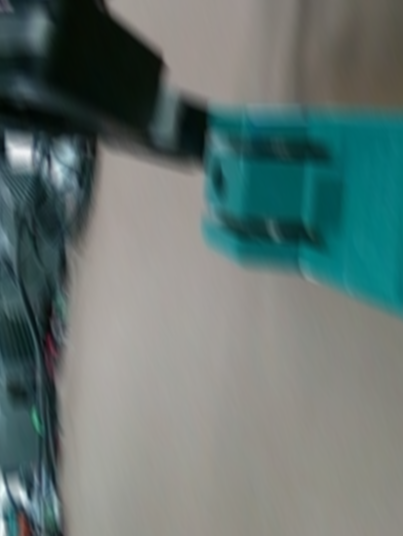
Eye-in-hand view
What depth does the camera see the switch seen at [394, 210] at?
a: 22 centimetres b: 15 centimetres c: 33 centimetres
b
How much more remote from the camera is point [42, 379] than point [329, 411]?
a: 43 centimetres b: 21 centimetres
a
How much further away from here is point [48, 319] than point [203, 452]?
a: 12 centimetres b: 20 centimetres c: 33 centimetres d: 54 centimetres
c
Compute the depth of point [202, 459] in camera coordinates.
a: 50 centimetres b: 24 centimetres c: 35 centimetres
c
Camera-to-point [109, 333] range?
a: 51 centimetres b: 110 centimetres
a
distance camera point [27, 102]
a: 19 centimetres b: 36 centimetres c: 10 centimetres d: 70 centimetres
a
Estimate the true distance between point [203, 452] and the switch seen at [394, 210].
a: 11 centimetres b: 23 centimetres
b
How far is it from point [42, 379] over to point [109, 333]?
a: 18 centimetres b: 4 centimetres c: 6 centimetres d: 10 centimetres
a
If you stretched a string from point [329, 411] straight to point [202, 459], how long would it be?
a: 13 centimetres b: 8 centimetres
a
